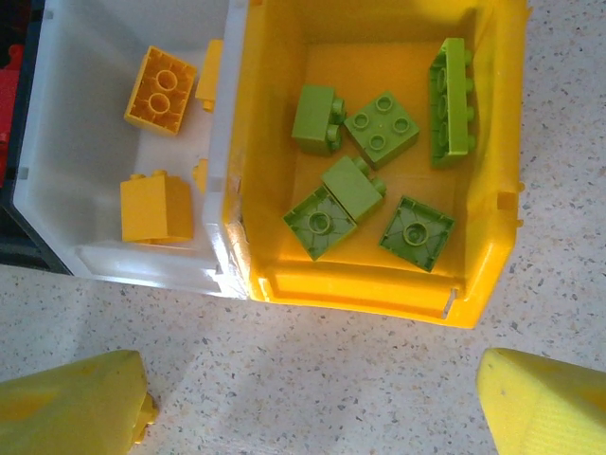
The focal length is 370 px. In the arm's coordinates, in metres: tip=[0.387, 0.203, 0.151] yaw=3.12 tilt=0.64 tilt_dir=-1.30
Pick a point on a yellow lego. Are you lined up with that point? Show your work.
Yellow lego: at (165, 80)
Spot straight below the gripper: (357, 319)
Offset right in the image ≈ -0.117 m
Offset up in the image ≈ 0.157 m
Image right, in the arm's axes = (cos(yaw), sin(yaw)) = (cos(3.12), sin(3.12)) = (-1.000, 0.022)
Image up, in the arm's axes = (-sin(yaw), cos(yaw)) = (-0.022, -1.000)
Move = offset right · image right + offset up · image up = -0.117 · (-1.000, 0.022) + 0.157 · (-0.022, -1.000) = (0.114, -0.160) m
New position = tip + move = (0.387, 0.203) + (0.114, -0.160) = (0.501, 0.043) m
Length of the move = √(0.114² + (-0.160)²) = 0.196 m
Lined up (within 0.02 m)? 0.196 ≥ 0.02, so no
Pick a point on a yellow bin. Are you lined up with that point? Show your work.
Yellow bin: at (363, 47)
Spot straight below the gripper: (357, 319)
Offset right in the image ≈ 0.011 m
Offset up in the image ≈ 0.171 m
Image right, in the arm's axes = (cos(yaw), sin(yaw)) = (cos(3.12), sin(3.12)) = (-1.000, 0.022)
Image up, in the arm's axes = (-sin(yaw), cos(yaw)) = (-0.022, -1.000)
Move = offset right · image right + offset up · image up = 0.011 · (-1.000, 0.022) + 0.171 · (-0.022, -1.000) = (-0.015, -0.171) m
New position = tip + move = (0.387, 0.203) + (-0.015, -0.171) = (0.372, 0.032) m
Length of the move = √((-0.015)² + (-0.171)²) = 0.172 m
Lined up (within 0.02 m)? 0.172 ≥ 0.02, so no
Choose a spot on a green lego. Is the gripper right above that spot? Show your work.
Green lego: at (418, 232)
Spot straight below the gripper: (357, 319)
Offset right in the image ≈ 0.037 m
Offset up in the image ≈ 0.049 m
Image right, in the arm's axes = (cos(yaw), sin(yaw)) = (cos(3.12), sin(3.12)) = (-1.000, 0.022)
Image up, in the arm's axes = (-sin(yaw), cos(yaw)) = (-0.022, -1.000)
Move = offset right · image right + offset up · image up = 0.037 · (-1.000, 0.022) + 0.049 · (-0.022, -1.000) = (-0.038, -0.048) m
New position = tip + move = (0.387, 0.203) + (-0.038, -0.048) = (0.349, 0.155) m
Length of the move = √((-0.038)² + (-0.048)²) = 0.061 m
Lined up (within 0.02 m)? 0.061 ≥ 0.02, so no
